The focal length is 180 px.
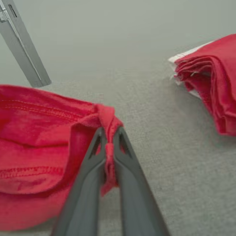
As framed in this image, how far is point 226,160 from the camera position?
6.15 inches

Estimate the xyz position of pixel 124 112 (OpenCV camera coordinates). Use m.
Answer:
(0.008, -0.006, 0.225)

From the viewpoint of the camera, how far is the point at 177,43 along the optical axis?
634mm

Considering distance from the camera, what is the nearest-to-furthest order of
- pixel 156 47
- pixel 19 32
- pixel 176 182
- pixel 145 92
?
1. pixel 176 182
2. pixel 145 92
3. pixel 19 32
4. pixel 156 47

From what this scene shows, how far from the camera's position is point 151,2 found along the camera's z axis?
0.54 meters

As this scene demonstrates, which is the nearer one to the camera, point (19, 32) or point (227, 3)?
point (19, 32)

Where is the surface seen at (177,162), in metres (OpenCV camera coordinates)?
(0.052, 0.039, 0.162)

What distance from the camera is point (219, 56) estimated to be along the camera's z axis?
156mm

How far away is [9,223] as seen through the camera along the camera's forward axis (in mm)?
135

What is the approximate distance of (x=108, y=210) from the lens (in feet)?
0.46

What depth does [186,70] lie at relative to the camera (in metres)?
0.20

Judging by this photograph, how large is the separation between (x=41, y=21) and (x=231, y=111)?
22.19 inches

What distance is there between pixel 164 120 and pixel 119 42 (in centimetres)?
46.9

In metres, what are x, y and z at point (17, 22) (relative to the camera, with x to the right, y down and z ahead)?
(-0.297, -0.284, 0.507)

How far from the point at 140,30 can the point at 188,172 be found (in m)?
0.54

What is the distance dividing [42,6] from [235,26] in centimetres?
62.9

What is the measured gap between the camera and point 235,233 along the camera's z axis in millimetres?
118

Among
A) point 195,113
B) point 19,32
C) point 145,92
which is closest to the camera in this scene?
point 195,113

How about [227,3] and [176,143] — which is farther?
[227,3]

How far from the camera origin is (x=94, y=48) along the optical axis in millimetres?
593

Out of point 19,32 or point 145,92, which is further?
point 19,32

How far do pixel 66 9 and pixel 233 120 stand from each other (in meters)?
0.54

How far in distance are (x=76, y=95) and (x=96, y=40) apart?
1.206 feet
